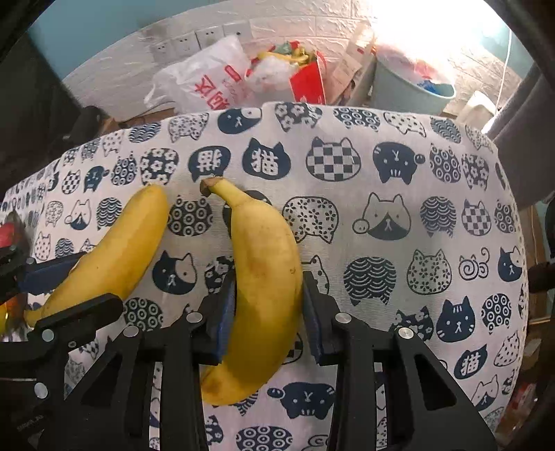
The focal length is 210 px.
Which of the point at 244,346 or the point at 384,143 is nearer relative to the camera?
the point at 244,346

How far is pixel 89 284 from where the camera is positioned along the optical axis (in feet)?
0.268

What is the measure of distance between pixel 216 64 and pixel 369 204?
567 millimetres

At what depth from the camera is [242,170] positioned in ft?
0.528

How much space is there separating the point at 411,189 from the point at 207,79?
0.563m

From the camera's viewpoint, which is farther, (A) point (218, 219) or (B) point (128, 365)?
(A) point (218, 219)

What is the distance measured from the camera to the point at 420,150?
5.38 inches

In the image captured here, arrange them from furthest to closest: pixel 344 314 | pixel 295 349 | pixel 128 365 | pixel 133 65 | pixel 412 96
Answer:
pixel 133 65
pixel 412 96
pixel 295 349
pixel 344 314
pixel 128 365

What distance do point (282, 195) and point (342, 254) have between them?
0.204 feet

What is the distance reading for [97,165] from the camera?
186 mm

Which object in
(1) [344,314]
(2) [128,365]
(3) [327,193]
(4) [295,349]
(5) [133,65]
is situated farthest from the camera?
(5) [133,65]

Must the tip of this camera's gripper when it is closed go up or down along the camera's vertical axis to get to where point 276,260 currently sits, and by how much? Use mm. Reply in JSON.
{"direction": "up", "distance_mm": 19}

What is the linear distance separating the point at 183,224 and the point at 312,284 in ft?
0.370

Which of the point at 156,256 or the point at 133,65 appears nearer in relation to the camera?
the point at 156,256

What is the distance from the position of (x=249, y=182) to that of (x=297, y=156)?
42 mm

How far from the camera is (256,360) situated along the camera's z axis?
94 millimetres

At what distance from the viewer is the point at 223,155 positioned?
0.166m

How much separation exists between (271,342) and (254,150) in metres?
0.135

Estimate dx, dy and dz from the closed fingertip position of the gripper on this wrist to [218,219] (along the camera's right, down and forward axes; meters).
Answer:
(-0.039, -0.041, 0.031)

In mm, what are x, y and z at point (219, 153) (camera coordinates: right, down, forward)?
(-41, -59, 167)

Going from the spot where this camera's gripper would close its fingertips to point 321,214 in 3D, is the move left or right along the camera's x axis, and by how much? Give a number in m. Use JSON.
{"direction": "right", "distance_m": 0.037}

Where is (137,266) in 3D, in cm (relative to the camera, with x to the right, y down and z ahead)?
(-7.9, 2.5, 11.0)

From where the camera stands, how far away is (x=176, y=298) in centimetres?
14.7

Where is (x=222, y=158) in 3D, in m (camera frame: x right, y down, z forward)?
(-0.038, -0.054, 0.166)

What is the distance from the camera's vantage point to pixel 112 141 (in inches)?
7.29

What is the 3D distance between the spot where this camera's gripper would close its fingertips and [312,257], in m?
0.037

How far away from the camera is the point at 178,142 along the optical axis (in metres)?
0.175
